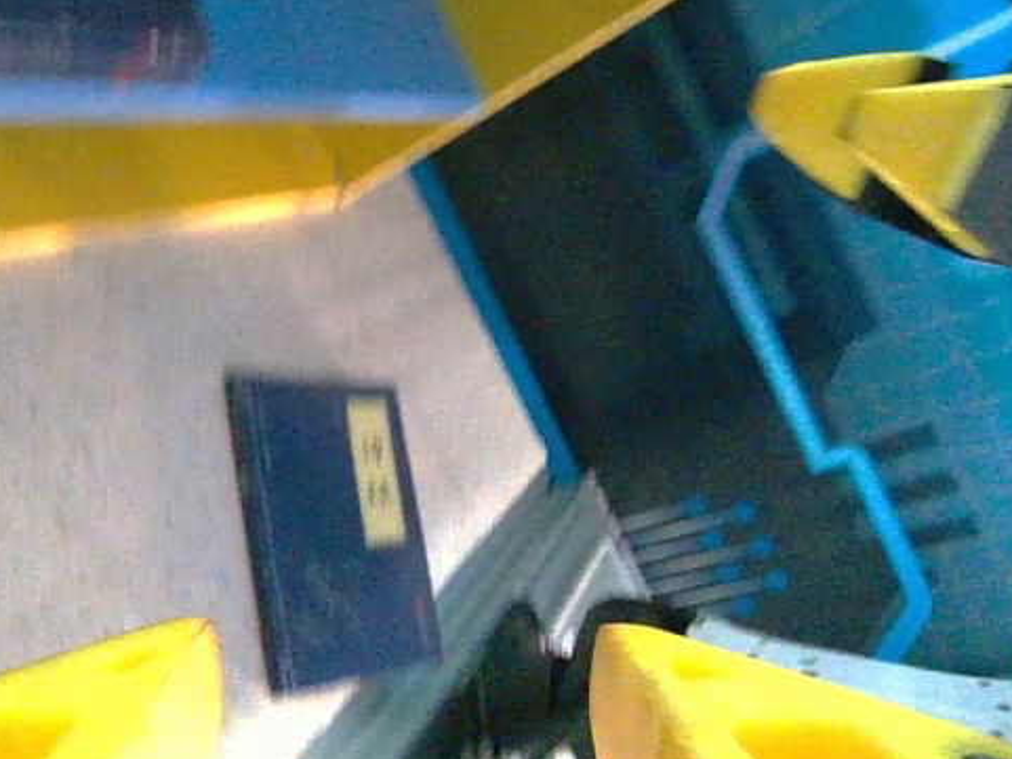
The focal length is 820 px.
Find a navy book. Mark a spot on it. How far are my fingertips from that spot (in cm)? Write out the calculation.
Where the fingertips would meet: at (404, 665), depth ≈ 9.3 cm
Navy book: at (320, 450), depth ≈ 51.3 cm
Ahead = object depth − fingertip depth = 51.3 − 9.3 = 42.0 cm
Right of the fingertips ≈ -4.7 cm
Down from the fingertips ≈ 2.0 cm
Total distance = √(ahead² + right² + down²) = √(42.0² + (-4.7)² + 2.0²) = 42.3 cm
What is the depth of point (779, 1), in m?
0.640
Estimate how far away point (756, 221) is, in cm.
69.4
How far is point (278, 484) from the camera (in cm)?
47.8
